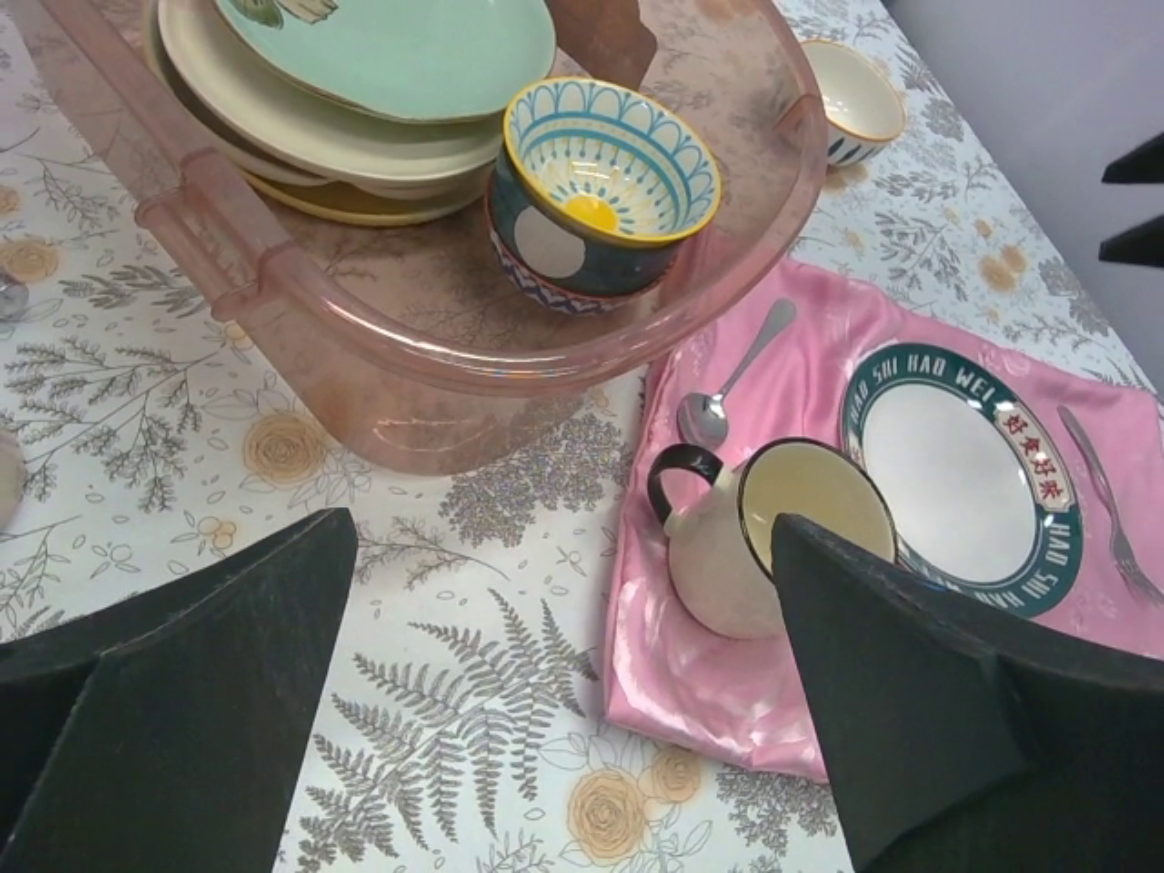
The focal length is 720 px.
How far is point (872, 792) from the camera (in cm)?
10.2
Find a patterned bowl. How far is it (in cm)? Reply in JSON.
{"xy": [608, 159], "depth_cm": 42.2}
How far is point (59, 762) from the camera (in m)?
0.065
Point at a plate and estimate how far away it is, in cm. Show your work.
Position in the image: (968, 471)
Edge pixels: (897, 344), (1037, 614)
Apparent size = sqrt((1037 - 897)^2 + (614 - 344)^2) = 304 px
Actual size: about 19.9 cm
Depth = focal length * actual size / apparent size = 720 * 19.9 / 304 = 47.1 cm
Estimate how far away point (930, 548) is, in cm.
45.7
